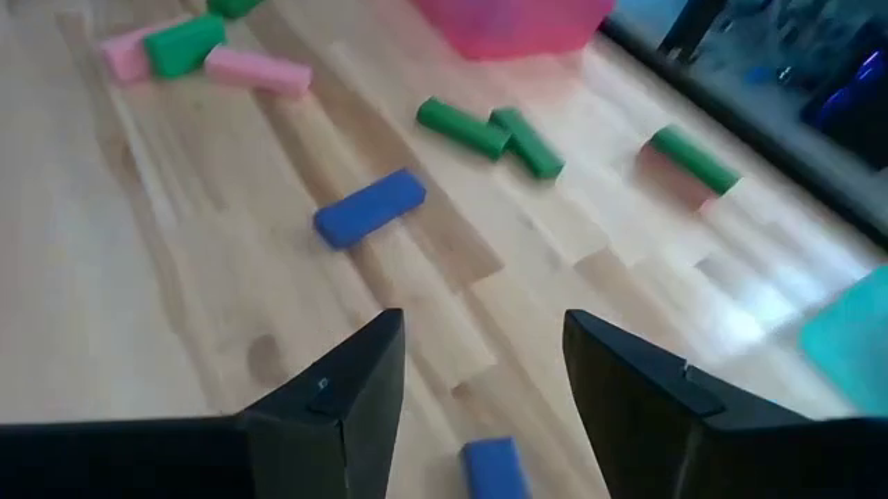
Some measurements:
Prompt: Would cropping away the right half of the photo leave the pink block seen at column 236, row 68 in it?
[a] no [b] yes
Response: [b] yes

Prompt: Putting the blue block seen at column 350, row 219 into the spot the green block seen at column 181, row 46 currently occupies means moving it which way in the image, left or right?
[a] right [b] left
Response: [b] left

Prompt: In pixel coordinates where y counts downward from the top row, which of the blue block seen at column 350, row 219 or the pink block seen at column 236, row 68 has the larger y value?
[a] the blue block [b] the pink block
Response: [a] the blue block

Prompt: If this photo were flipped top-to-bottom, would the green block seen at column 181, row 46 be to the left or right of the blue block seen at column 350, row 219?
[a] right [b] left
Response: [b] left

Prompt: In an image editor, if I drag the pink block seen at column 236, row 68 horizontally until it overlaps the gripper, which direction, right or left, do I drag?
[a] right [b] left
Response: [a] right

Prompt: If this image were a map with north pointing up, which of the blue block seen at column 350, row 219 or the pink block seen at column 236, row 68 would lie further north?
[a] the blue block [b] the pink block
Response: [b] the pink block

